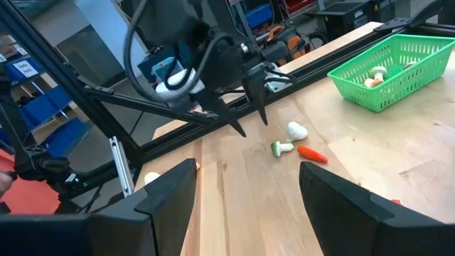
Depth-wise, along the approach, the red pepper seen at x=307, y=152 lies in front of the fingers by 0.23 meters.
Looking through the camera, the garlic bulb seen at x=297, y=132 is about 0.40 meters away.
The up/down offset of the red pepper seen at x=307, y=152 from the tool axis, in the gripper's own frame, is 0.11 meters down.
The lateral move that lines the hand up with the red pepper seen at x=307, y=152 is 0.12 meters right.
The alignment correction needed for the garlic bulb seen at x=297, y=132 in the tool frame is 0.11 meters right and 0.09 meters down.
